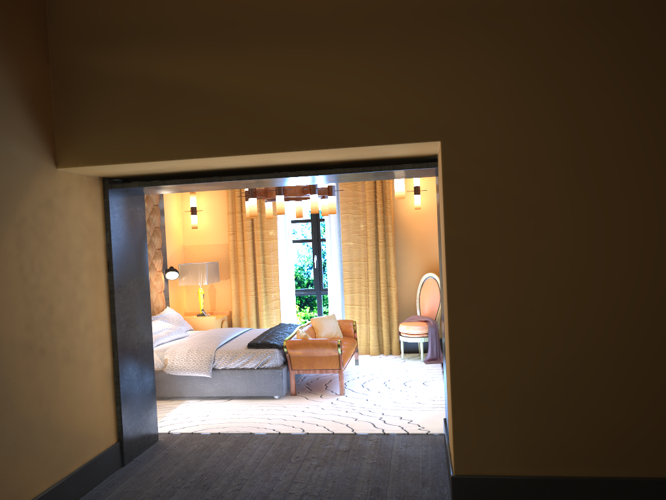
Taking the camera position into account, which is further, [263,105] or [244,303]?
[244,303]

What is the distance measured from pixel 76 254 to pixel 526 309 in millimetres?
2976

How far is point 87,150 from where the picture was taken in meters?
3.75

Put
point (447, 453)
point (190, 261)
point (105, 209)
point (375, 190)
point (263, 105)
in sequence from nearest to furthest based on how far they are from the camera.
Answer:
1. point (263, 105)
2. point (447, 453)
3. point (105, 209)
4. point (375, 190)
5. point (190, 261)

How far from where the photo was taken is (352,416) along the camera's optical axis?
5.34 meters

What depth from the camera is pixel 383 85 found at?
345 centimetres

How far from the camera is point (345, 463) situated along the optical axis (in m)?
4.25

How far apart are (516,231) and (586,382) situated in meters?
0.97

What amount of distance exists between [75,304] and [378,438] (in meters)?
2.57

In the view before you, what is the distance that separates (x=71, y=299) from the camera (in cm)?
388

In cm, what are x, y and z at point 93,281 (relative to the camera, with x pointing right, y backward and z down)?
(-173, -416, 14)

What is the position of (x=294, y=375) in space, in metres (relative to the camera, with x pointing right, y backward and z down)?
(-0.41, -6.22, 1.22)

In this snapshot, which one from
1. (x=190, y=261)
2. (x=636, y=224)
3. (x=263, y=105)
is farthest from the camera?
(x=190, y=261)

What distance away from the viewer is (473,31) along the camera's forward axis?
336cm

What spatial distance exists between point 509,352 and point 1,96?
10.8ft

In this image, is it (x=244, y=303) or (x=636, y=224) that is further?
(x=244, y=303)

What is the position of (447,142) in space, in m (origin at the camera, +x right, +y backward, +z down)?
(0.68, -3.41, -0.70)

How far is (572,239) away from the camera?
3.33 m

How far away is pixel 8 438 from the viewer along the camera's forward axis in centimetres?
325

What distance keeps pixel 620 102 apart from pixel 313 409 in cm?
381

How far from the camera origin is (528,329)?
11.1 feet

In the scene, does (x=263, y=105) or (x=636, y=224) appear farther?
(x=263, y=105)

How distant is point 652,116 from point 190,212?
21.4 feet
